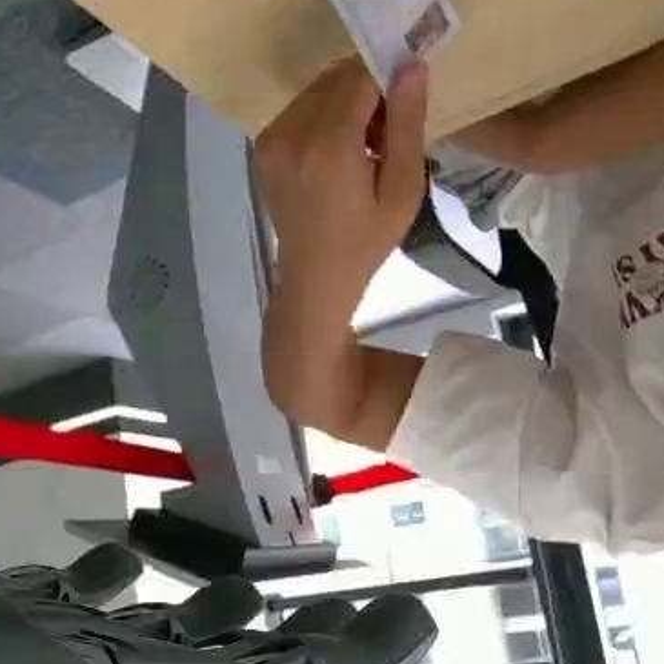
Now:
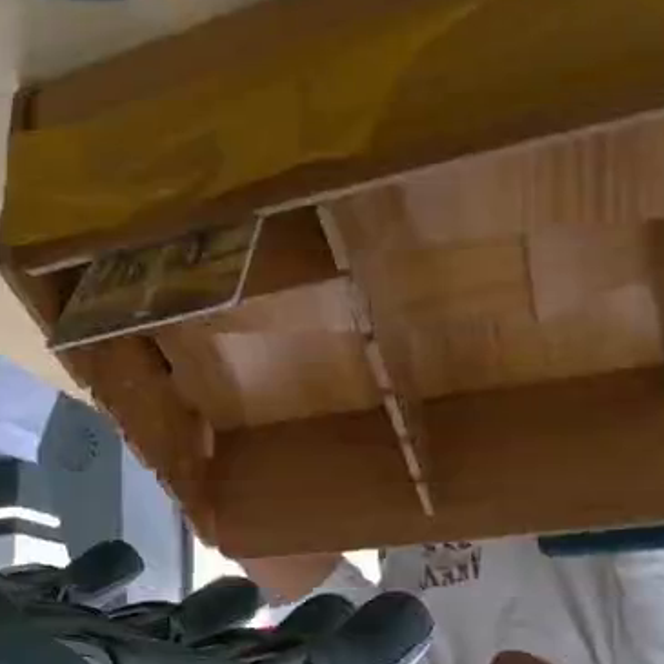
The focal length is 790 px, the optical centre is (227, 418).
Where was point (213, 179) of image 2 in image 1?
out of view
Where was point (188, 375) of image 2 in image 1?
out of view
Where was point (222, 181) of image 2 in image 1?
out of view
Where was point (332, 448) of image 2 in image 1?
out of view
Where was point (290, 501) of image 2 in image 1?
out of view
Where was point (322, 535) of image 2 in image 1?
out of view
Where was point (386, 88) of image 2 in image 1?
out of view
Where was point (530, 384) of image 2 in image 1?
out of view
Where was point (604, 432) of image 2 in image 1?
out of view
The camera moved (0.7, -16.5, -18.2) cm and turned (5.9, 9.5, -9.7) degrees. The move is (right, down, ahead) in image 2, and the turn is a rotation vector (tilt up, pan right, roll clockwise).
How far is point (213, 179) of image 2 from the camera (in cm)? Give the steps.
Match in image 1: out of view, so can't triangulate
Depth by eye ≈ 22.8 cm
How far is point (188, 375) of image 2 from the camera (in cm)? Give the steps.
Match in image 1: out of view, so can't triangulate
Depth by eye ≈ 35.5 cm
